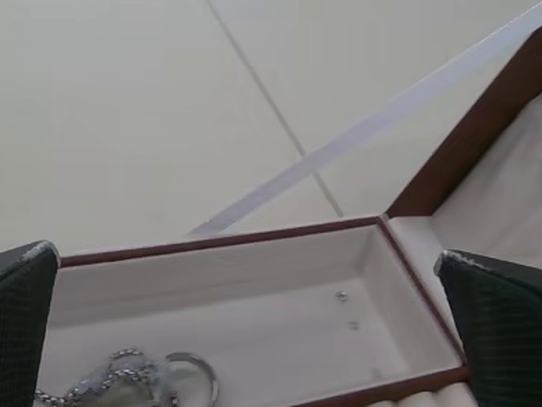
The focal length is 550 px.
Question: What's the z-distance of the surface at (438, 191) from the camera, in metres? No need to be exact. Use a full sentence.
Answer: Relative to the camera, the surface at (438, 191) sits at a depth of 0.25 m.

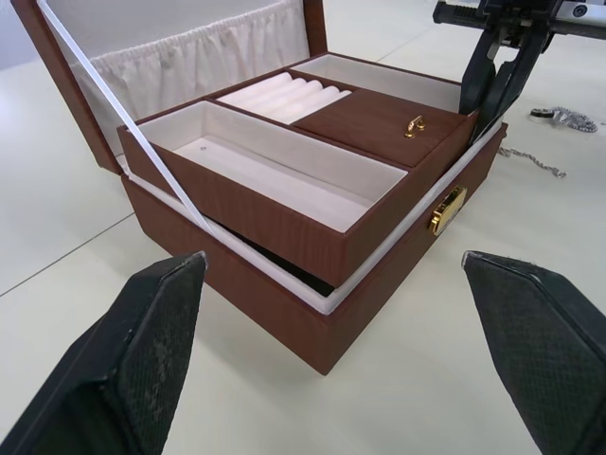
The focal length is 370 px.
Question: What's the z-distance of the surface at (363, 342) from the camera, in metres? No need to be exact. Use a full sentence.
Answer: Relative to the camera, the surface at (363, 342) sits at a depth of 0.21 m.

